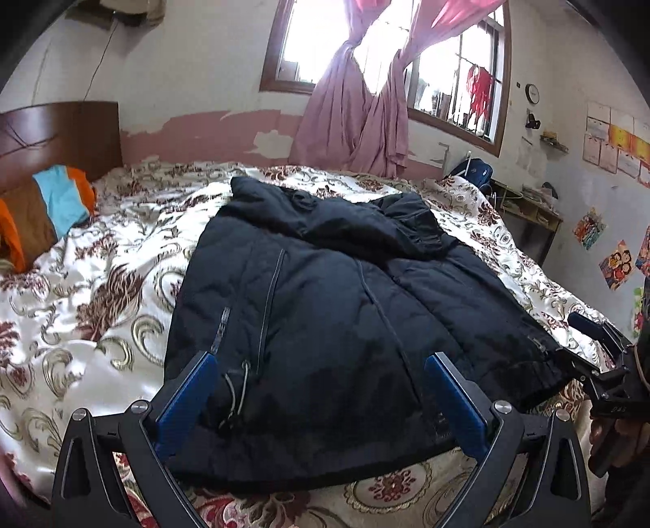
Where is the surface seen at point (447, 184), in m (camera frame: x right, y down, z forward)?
(0.764, -0.598, 1.295)

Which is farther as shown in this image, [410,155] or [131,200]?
[410,155]

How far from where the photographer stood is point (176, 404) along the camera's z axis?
7.1 centimetres

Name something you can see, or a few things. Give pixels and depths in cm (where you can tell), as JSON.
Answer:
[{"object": "floral bedspread", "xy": [102, 293]}, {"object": "drawcord", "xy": [243, 388], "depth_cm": 17.3}, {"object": "blue bag", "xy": [479, 173], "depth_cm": 124.9}, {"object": "large black padded jacket", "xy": [333, 317], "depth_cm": 23.1}]

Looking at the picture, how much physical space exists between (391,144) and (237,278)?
1.358m

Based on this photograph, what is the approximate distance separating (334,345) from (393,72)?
5.260ft

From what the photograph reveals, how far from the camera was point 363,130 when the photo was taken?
120.3 centimetres

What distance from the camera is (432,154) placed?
1.386 meters

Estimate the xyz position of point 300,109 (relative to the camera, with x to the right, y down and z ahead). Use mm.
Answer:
(-110, -962, 1143)

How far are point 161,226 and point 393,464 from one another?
51.7 centimetres

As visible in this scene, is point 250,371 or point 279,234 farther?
point 279,234

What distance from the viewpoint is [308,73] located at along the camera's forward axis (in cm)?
105.6

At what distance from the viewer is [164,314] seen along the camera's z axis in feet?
0.712

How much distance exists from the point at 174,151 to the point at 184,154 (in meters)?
0.067

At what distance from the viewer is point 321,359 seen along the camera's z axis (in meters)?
0.191

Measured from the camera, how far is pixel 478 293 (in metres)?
0.343

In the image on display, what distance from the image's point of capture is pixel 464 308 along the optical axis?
24.8cm

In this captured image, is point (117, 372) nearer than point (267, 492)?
No
